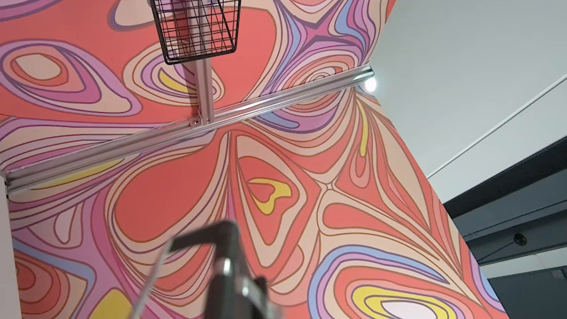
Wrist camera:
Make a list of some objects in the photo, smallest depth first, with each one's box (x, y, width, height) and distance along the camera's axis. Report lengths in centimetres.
1. metal rail: [189, 58, 26, 67], 65.1 cm
2. metal rail: [7, 66, 367, 128], 70.8 cm

